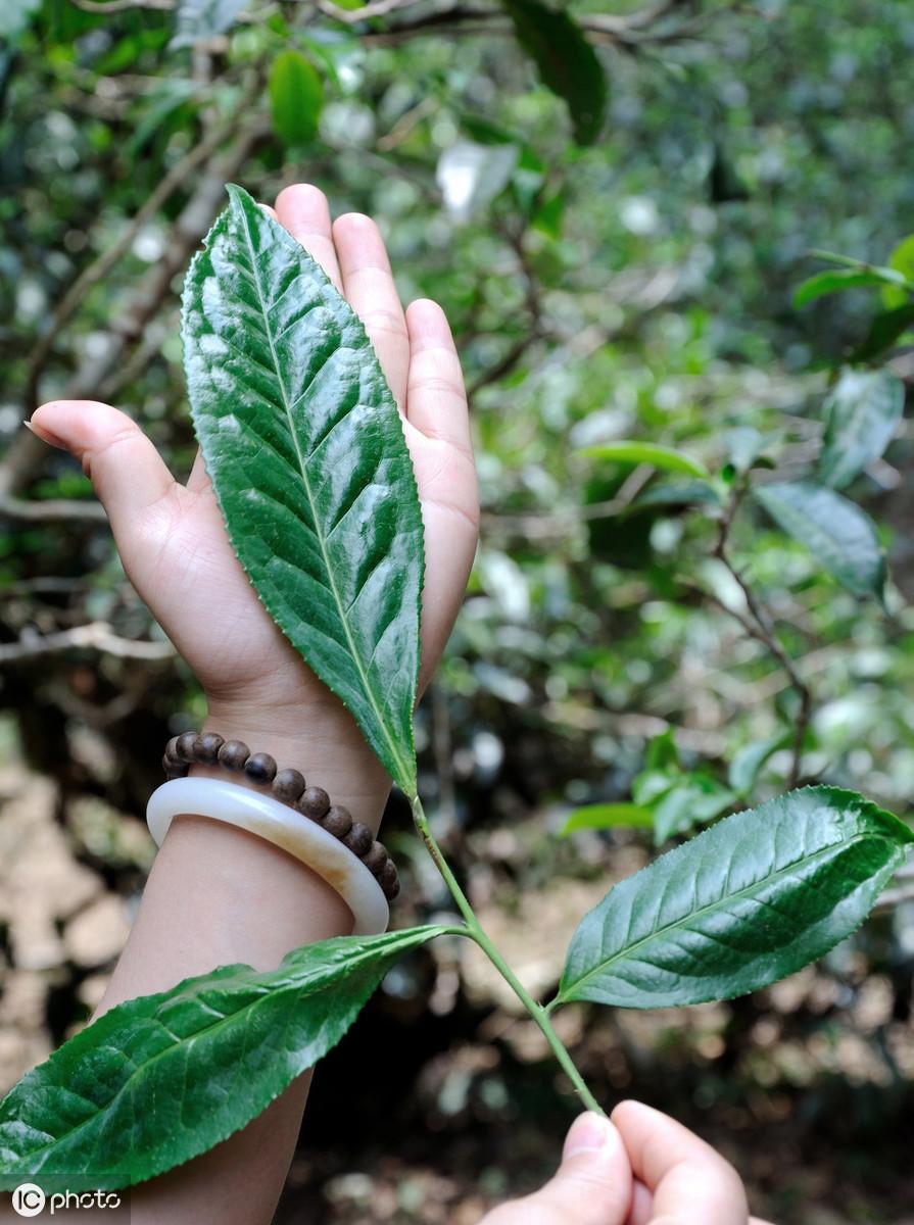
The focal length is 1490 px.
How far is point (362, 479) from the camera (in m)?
0.433
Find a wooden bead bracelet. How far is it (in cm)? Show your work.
Location: (282, 792)
Endpoints: (174, 736), (394, 864)
Size in the image = √((394 - 174)² + (864 - 736)²) = 255 px
True size ≈ 7.5 cm
Distance = focal length × true size / size in the image = 1490 × 7.5 / 255 = 43.8 cm
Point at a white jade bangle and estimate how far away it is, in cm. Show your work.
Location: (278, 834)
Endpoints: (163, 783), (386, 900)
Size in the image = √((386 - 163)² + (900 - 783)²) = 252 px
True size ≈ 7.4 cm
Distance = focal length × true size / size in the image = 1490 × 7.4 / 252 = 43.8 cm
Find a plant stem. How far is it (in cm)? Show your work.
Location: (500, 961)
Endpoints: (412, 801), (598, 1113)
Size in the image = √((598 - 412)² + (1113 - 801)²) = 363 px
True size ≈ 9.6 cm
Distance = focal length × true size / size in the image = 1490 × 9.6 / 363 = 39.4 cm
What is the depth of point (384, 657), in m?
0.422
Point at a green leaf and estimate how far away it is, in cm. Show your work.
Location: (310, 466)
Endpoints: (232, 186), (409, 794)
Size in the image = √((409 - 232)² + (794 - 186)²) = 633 px
True size ≈ 18.3 cm
Distance = focal length × true size / size in the image = 1490 × 18.3 / 633 = 43.1 cm
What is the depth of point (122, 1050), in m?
0.375
